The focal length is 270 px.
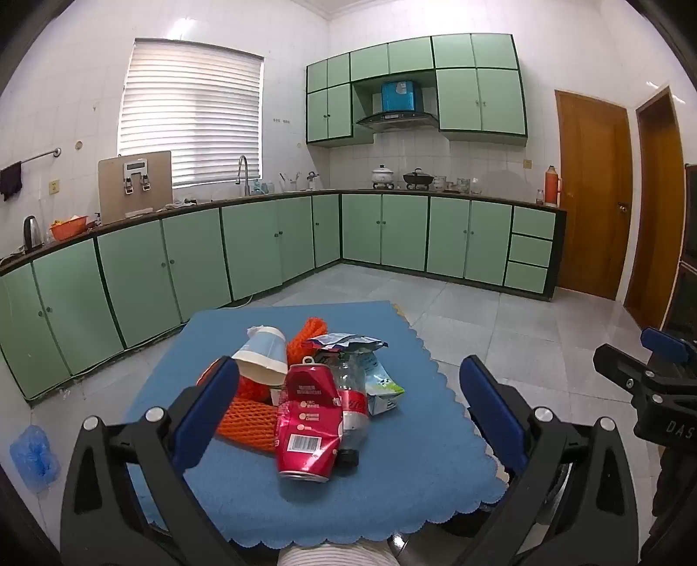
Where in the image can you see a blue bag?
(35, 453)

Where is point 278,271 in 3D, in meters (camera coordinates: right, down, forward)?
(-0.596, -0.123, 2.147)

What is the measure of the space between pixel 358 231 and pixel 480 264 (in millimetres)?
1243

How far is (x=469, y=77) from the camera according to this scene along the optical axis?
5.405ft

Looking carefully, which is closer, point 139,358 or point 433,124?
point 139,358

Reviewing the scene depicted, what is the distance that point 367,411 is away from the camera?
0.319 m

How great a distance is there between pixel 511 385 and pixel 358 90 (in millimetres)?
3032

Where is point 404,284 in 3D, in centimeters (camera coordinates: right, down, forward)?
(46.3, -1.3, 231.4)

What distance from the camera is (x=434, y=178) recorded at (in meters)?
2.258

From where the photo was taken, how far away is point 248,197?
1.793m

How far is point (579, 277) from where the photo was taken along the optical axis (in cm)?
200.5

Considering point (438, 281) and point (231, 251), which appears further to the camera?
point (438, 281)

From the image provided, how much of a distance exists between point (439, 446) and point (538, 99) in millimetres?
3037

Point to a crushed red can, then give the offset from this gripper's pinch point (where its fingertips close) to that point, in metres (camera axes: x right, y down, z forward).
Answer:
(307, 429), offset (-0.051, 0.134, 0.150)

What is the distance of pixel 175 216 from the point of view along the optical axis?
1.335 m

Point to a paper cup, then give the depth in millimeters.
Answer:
[264,355], 346 millimeters

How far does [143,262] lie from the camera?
1.211 meters

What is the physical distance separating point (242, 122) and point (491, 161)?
2.472 meters

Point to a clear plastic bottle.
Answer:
(353, 401)

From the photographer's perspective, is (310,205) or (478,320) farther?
(310,205)

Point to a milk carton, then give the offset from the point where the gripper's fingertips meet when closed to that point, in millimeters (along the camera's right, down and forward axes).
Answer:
[381, 385], offset (47, 117, 253)

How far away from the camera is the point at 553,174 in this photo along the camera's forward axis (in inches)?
62.80

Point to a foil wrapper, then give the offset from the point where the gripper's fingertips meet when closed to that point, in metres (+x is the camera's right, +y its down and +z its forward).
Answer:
(349, 342), offset (-0.003, 0.049, 0.261)
